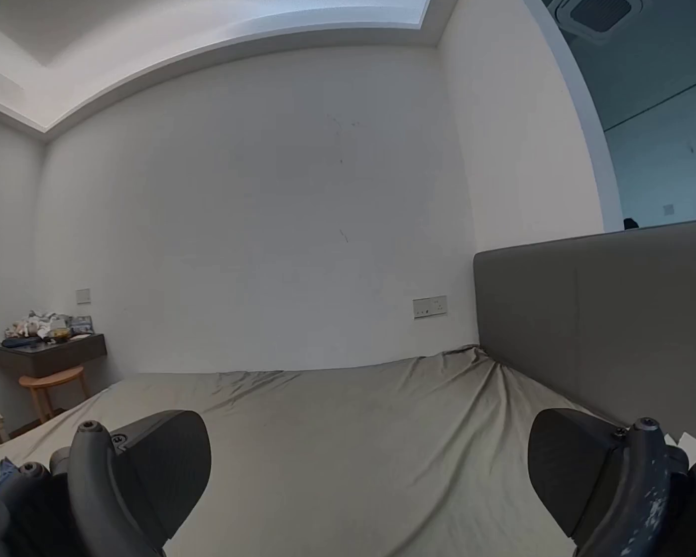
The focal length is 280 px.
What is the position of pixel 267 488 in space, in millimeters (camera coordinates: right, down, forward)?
(-196, 482, 521)

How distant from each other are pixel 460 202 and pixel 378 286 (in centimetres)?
62.0

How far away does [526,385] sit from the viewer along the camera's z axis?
0.819 m

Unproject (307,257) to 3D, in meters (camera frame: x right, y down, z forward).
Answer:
(-0.196, -0.100, 1.369)

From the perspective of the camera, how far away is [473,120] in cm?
116.8

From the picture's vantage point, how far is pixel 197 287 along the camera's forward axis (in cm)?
136.8

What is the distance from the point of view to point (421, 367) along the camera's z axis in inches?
47.98

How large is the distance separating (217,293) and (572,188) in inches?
61.65

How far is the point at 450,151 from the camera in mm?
1363

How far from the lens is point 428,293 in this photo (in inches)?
54.05

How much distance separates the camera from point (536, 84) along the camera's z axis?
661 millimetres

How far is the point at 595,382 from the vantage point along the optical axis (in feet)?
1.718

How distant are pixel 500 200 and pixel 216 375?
1.615m

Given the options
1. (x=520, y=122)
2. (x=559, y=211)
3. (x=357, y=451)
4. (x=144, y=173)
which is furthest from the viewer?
(x=144, y=173)

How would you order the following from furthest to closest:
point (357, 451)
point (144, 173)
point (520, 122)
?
point (144, 173) → point (520, 122) → point (357, 451)

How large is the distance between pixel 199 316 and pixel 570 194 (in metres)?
1.685

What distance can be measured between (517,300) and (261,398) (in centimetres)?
107.6

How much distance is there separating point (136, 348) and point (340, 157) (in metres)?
1.610

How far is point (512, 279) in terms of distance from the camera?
3.152 feet

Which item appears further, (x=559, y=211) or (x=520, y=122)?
(x=520, y=122)

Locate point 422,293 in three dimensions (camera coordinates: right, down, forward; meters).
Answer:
(0.372, 0.077, 1.373)

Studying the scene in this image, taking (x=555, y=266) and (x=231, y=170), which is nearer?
(x=555, y=266)

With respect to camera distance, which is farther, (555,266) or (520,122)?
(520,122)
